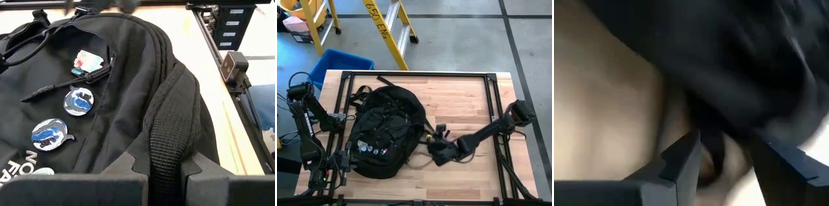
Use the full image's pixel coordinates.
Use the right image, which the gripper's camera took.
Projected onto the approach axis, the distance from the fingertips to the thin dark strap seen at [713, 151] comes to 10 centimetres.
